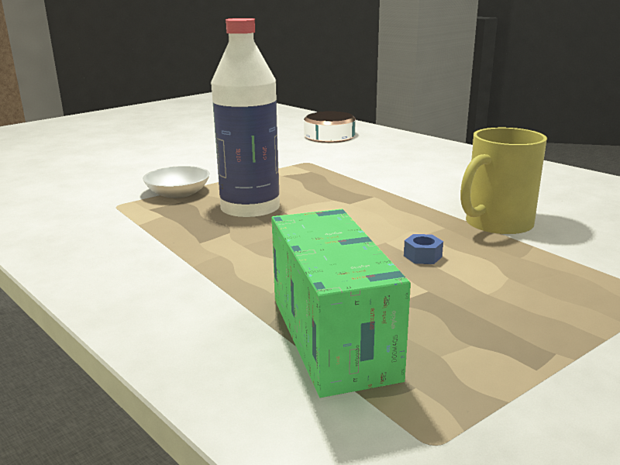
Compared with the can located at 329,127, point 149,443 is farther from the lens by 381mm.
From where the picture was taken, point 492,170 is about 620mm away.
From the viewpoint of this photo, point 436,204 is 721mm away.
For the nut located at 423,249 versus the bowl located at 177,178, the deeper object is the bowl.
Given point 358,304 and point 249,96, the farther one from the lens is point 249,96.
